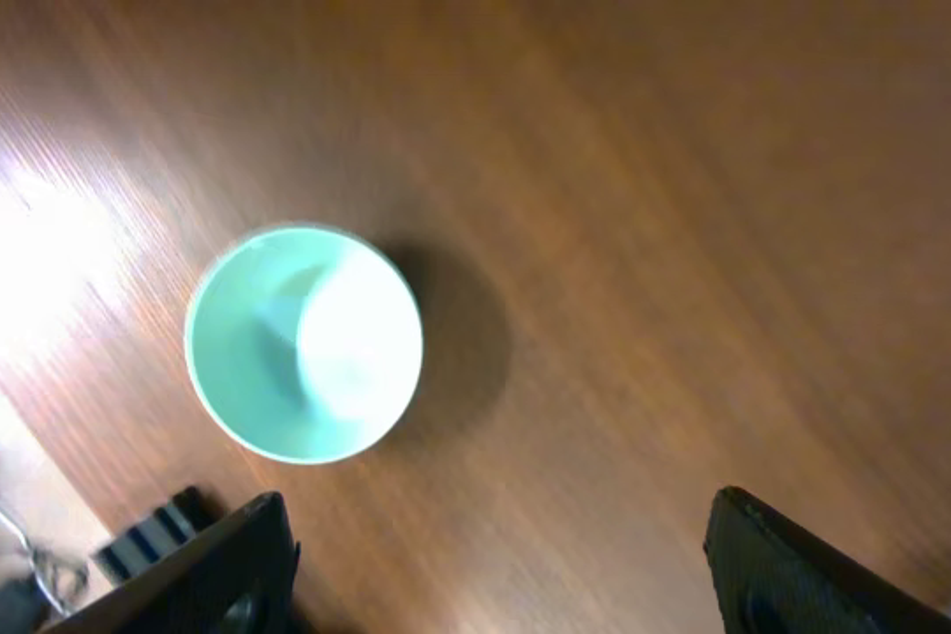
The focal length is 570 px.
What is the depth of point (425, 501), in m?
0.340
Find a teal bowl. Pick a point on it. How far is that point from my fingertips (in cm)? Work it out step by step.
Where the fingertips would meet: pixel (501, 521), depth ≈ 9.5 cm
Teal bowl: pixel (303, 328), depth ≈ 33.5 cm
Ahead = object depth - fingertip depth = 33.5 - 9.5 = 24.0 cm
Right of the fingertips ≈ -11.8 cm
Down from the fingertips ≈ -2.8 cm
Total distance = √(ahead² + right² + down²) = √(24.0² + (-11.8)² + (-2.8)²) = 26.9 cm
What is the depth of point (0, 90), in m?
0.334
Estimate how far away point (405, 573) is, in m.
0.343
